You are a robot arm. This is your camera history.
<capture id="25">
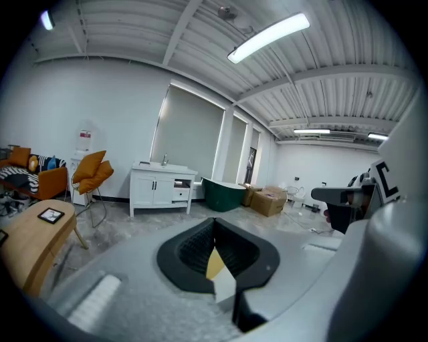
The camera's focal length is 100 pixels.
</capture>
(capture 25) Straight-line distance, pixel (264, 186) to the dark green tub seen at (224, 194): 2.7 meters.
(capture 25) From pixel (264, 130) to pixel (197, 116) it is 2.7 meters.
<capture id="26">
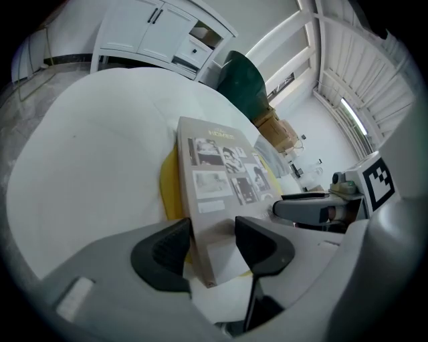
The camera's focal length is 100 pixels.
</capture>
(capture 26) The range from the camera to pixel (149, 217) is 0.1 meters.
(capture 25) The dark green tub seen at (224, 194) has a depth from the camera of 1.9 meters.
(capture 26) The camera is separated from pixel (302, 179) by 3.2 meters.
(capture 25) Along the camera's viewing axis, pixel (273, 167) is 4.0 meters out.
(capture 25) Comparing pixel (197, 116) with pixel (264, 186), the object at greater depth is pixel (264, 186).
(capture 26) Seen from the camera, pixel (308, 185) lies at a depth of 3.1 meters.
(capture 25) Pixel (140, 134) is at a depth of 1.5 meters.
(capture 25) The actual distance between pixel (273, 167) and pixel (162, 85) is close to 4.6 meters.
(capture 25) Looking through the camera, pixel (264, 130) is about 3.4 meters away.
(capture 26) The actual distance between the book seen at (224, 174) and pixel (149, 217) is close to 0.1 meters.
